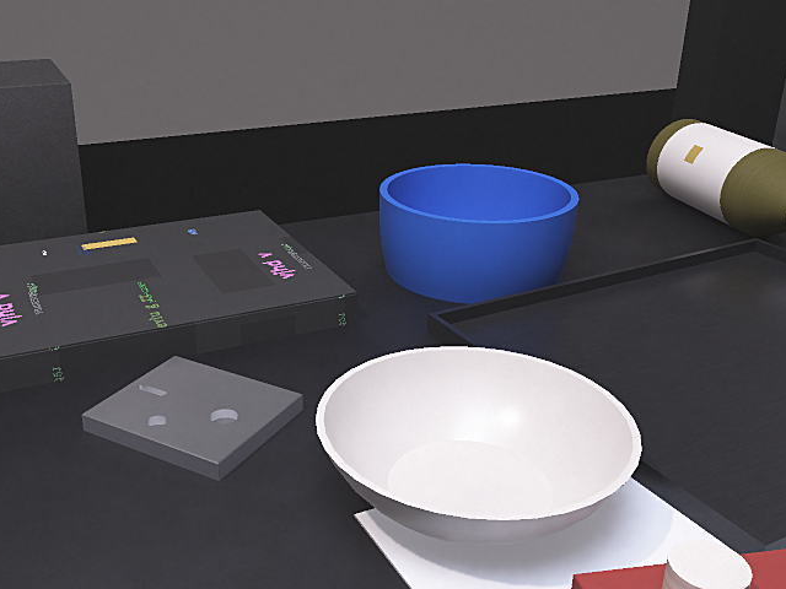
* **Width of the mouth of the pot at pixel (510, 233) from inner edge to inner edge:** 113 mm
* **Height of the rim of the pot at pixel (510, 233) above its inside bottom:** 44 mm
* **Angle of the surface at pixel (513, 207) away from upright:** 5 degrees
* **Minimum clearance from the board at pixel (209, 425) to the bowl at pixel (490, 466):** 40 mm
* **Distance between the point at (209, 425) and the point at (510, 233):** 214 mm
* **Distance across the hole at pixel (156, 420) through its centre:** 9 mm
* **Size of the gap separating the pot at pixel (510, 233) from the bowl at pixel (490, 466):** 122 mm
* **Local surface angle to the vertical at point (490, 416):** 47 degrees
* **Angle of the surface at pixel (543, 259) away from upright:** 5 degrees
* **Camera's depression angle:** 24 degrees
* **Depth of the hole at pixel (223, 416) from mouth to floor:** 4 mm
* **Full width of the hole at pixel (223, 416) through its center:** 12 mm
